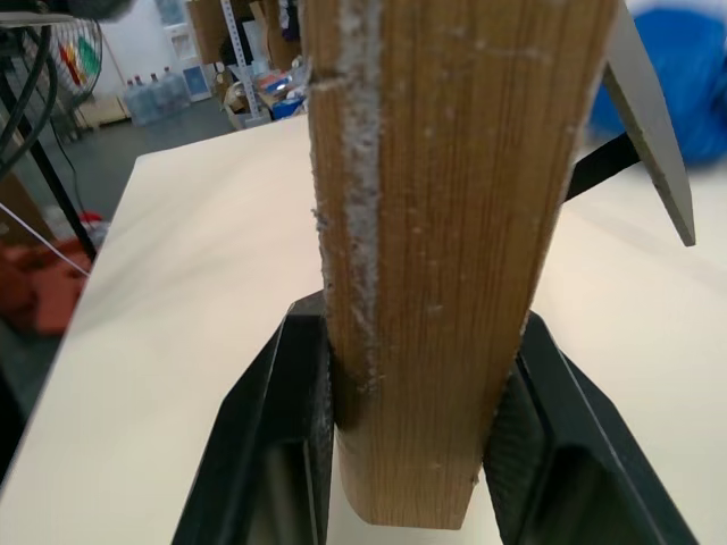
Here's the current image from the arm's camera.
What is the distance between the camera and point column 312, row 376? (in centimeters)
6.1 centimeters.
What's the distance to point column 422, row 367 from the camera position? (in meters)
0.063 meters.
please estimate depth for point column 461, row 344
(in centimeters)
6.0 centimeters.
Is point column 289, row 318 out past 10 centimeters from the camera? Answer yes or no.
No.
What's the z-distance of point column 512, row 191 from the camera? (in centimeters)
5.2 centimeters.
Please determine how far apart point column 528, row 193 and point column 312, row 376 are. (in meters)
0.036 meters.
